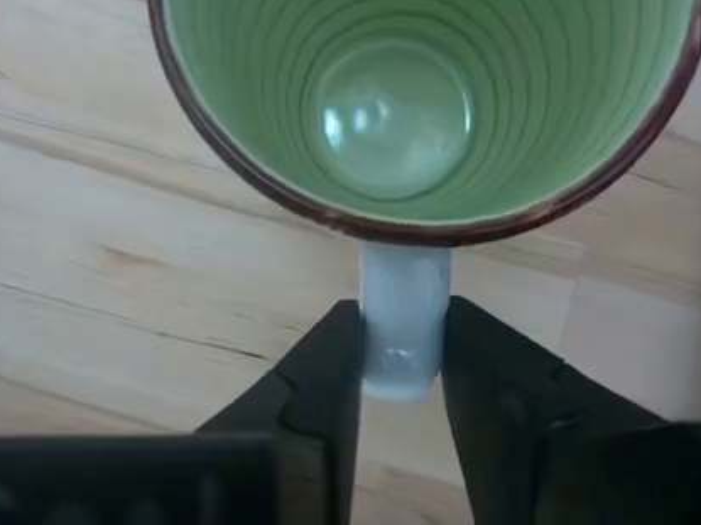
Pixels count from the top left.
> Which way and how far, horizontally and vertically, to line the fingers up with the olive green mug in cm? Answer in a sentence.
The end effector points straight at the olive green mug after shifting 1.2cm to the right and 4.2cm up.
> Along the gripper's pointing direction, how far is the fingertip plane from the olive green mug in cm? Answer in a sentence.
Along the tool axis, the olive green mug sits beyond the tool tip by 6.0cm.
